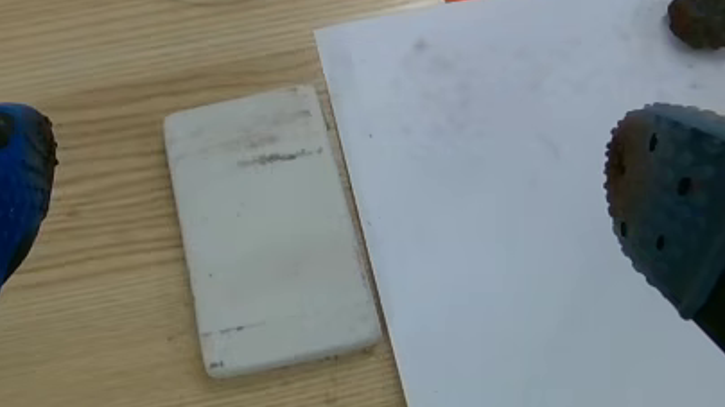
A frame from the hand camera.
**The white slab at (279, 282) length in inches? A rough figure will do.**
4

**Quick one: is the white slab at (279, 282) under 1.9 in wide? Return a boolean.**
false

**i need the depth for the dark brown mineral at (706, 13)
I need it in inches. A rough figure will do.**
11

